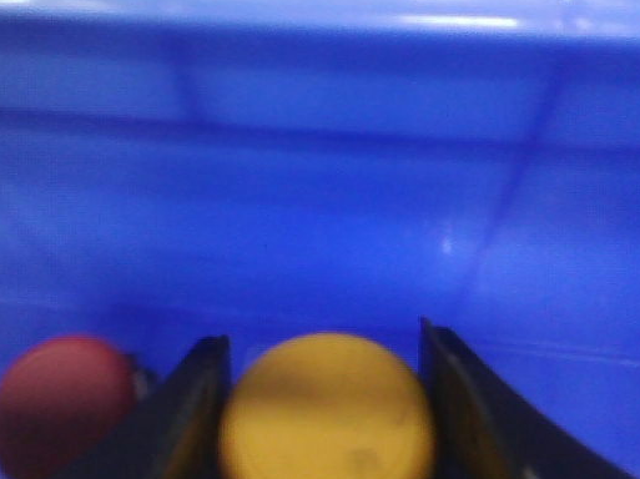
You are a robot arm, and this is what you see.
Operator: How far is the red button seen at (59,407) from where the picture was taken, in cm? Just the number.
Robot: 15.5
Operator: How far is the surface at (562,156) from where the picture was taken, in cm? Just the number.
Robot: 13.3
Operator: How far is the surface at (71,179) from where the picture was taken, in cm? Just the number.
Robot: 16.2
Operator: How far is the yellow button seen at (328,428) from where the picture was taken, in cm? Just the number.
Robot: 9.2
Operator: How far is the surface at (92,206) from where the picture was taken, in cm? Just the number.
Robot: 17.3
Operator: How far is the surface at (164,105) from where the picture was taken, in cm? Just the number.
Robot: 13.2
